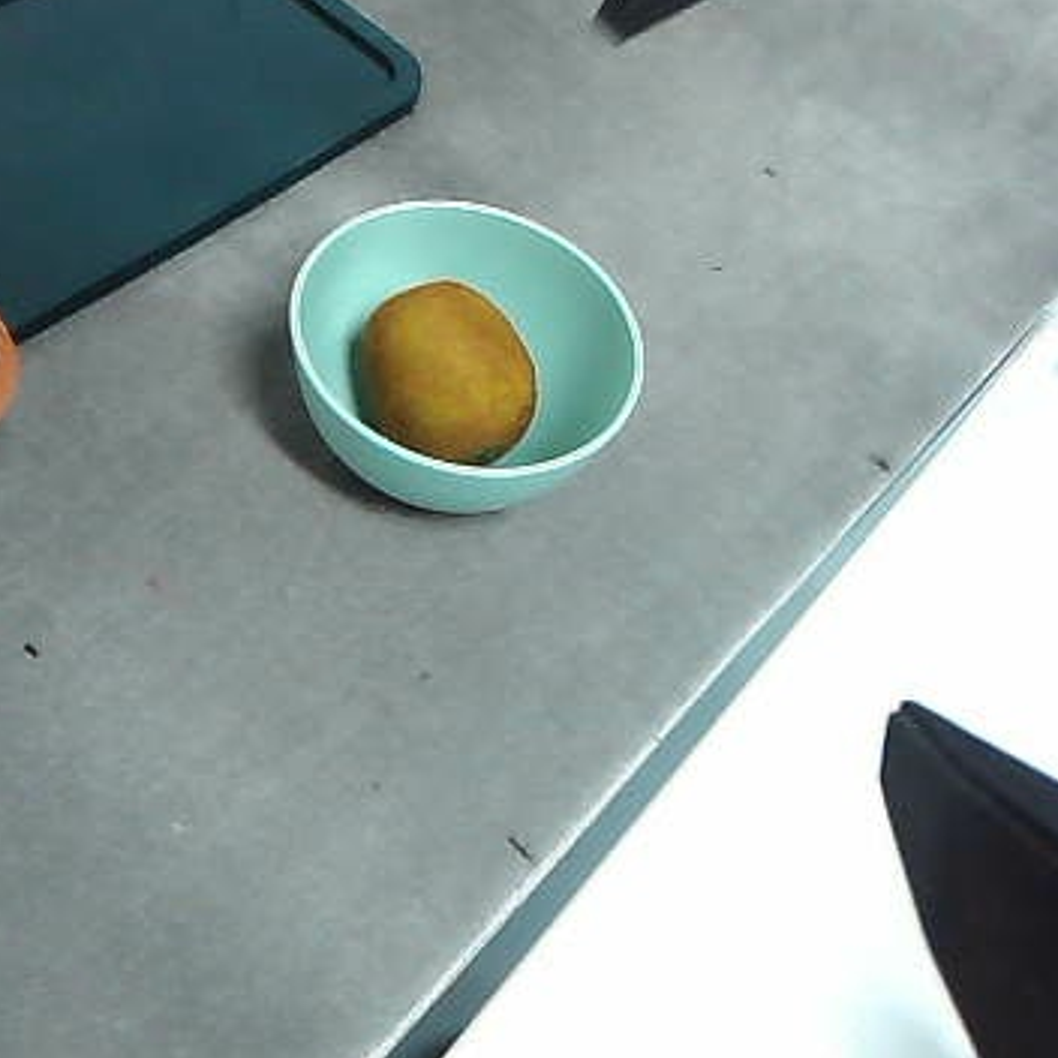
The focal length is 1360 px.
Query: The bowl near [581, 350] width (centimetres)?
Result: 11.8 cm.
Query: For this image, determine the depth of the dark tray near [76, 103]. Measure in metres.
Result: 0.561 m.
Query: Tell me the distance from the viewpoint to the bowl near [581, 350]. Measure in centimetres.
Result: 48.8 cm.
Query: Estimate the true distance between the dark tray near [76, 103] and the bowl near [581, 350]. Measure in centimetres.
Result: 23.5 cm.
